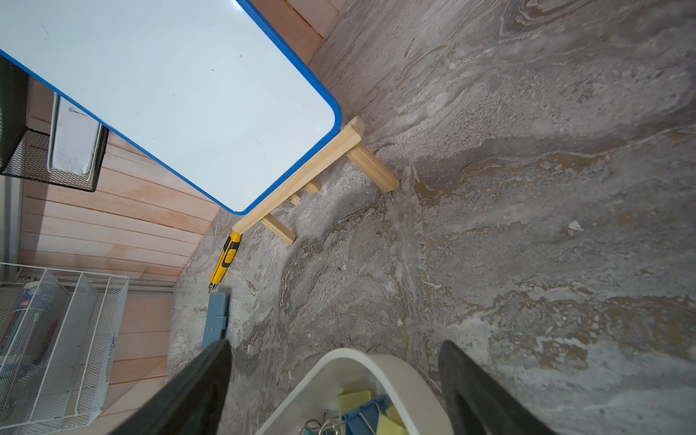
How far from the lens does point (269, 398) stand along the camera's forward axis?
343 mm

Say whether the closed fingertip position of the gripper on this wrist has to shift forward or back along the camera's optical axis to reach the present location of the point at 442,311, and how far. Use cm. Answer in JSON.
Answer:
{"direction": "forward", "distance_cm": 10.7}

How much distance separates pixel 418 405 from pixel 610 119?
210mm

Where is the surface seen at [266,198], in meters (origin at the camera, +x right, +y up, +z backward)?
(-0.078, 0.018, -0.282)

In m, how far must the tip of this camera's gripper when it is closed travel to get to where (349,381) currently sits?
0.165

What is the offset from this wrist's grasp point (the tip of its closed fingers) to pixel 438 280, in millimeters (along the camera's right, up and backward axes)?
(90, -3, -114)

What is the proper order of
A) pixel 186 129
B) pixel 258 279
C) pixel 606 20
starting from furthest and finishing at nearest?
pixel 258 279 → pixel 186 129 → pixel 606 20

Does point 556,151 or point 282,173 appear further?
point 282,173

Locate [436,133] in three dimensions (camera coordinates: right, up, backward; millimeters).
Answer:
(102, 75, -242)

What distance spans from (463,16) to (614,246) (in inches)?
9.29

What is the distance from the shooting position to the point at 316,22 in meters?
0.462

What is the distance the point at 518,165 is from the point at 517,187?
16mm

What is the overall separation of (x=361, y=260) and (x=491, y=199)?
0.138m

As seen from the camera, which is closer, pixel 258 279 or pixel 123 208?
pixel 258 279

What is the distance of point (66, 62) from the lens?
0.228 m

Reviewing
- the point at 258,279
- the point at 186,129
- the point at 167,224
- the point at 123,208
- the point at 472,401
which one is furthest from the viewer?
the point at 167,224

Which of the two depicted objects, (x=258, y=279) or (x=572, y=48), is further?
(x=258, y=279)

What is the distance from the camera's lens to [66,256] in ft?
2.388

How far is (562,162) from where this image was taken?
0.549 ft

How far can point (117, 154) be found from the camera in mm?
557

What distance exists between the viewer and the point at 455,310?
0.194m

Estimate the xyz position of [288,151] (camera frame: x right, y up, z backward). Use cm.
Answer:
(-4.5, 5.9, -24.3)

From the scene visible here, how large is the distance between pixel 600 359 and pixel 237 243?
52.0cm

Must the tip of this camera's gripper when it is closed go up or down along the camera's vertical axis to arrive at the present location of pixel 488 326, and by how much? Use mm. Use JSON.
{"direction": "down", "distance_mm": 25}

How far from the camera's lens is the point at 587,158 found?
15.9 centimetres

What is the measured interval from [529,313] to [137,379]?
3.250 feet

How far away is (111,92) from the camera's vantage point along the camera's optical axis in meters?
0.241
